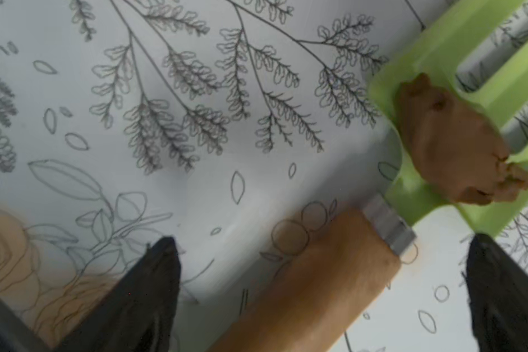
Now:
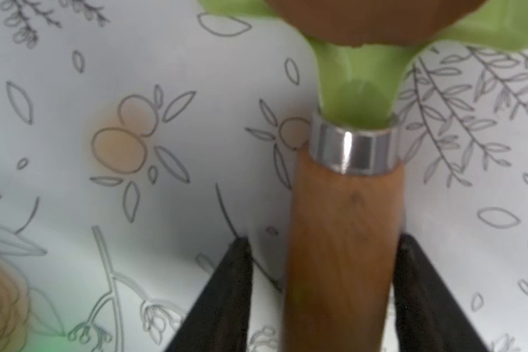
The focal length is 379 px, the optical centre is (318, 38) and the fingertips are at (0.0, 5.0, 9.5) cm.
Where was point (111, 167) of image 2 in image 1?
[278, 247]
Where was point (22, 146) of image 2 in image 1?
[222, 218]
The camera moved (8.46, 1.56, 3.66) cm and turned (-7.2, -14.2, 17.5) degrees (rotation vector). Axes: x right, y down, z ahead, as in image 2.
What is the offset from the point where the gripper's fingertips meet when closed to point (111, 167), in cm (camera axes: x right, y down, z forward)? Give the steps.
Match in image 1: (278, 247)
Lens distortion: small
Corrected for the turn = (278, 247) rotated by (7.2, 14.2, -17.5) degrees = (426, 181)
Shift in x = 426 - 111 = 315 px
Pixels from centre = 426 - 318 = 108 px
Depth = (focal length * move right - pixels from centre * move ahead) / shift = (379 * 8.46 - 108 * 3.66) / 315 = (3206.34 - 395.28) / 315 = 2811.06 / 315 = 8.9 cm
Right of the camera ~ -4.9 cm
Down from the camera ~ 2.8 cm
Offset = (right, down, depth) - fingertips = (-4.9, 2.8, 8.9) - (0.0, 5.0, 9.5) = (-4.9, -2.2, -0.6) cm
Between the fingers? no
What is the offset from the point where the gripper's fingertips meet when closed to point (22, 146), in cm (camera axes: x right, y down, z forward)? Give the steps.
Match in image 1: (222, 218)
Lens distortion: small
Corrected for the turn = (222, 218) rotated by (7.2, 14.2, -17.5) degrees = (366, 166)
Shift in x = 366 - 22 = 344 px
Pixels from centre = 366 - 318 = 48 px
Depth = (focal length * move right - pixels from centre * move ahead) / shift = (379 * 8.46 - 48 * 3.66) / 344 = (3206.34 - 175.68) / 344 = 3030.66 / 344 = 8.8 cm
Right of the camera = (x - centre x) * depth / focal length = (22 - 318) * 8.8 / 379 = -6.9 cm
Down from the camera = (y - centre y) * depth / focal length = (146 - 38) * 8.8 / 379 = 2.5 cm
Offset = (right, down, depth) - fingertips = (-6.9, 2.5, 8.8) - (0.0, 5.0, 9.5) = (-6.9, -2.5, -0.7) cm
Between the fingers? no
